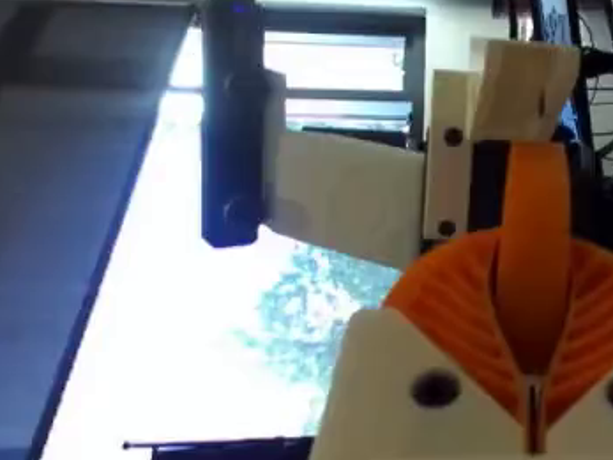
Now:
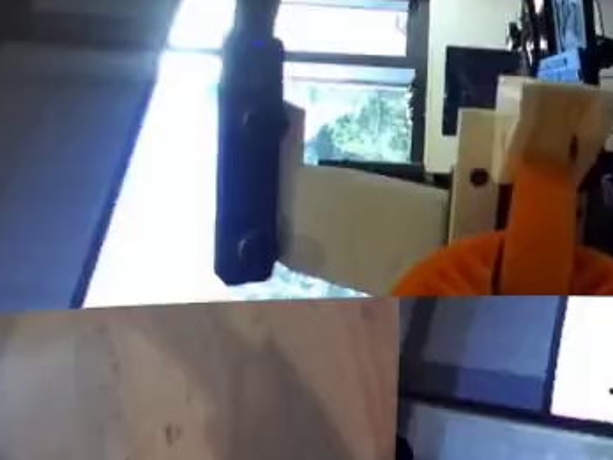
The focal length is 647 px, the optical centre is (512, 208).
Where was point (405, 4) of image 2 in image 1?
[401, 40]
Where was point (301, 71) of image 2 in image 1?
[299, 108]
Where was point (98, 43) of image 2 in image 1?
[99, 85]
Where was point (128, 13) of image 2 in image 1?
[129, 55]
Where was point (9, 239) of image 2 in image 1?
[9, 280]
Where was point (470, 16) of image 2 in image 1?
[465, 48]
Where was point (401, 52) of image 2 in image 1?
[398, 86]
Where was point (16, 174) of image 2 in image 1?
[17, 215]
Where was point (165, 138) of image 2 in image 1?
[165, 176]
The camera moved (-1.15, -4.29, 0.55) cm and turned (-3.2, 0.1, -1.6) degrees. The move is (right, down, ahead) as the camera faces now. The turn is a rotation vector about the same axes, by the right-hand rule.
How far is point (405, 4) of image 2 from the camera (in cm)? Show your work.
Match in image 1: (401, 40)
Lens distortion: small
With the camera's turn undone = (401, 40) rotated by (3.2, -0.1, 1.6) degrees = (403, -2)
Parallax in y = -2 − 4 = -6 px, too small to triangulate
Depth ≈ 428.1 cm
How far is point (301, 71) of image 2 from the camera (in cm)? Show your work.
Match in image 1: (299, 108)
Lens distortion: small
With the camera's turn undone = (299, 108) rotated by (3.2, -0.1, 1.6) degrees = (299, 65)
Parallax in y = 65 − 71 = -6 px, too small to triangulate
Depth ≈ 403.5 cm
